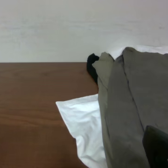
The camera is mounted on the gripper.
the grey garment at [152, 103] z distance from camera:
32.1 cm.
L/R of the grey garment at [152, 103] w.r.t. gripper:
Right.
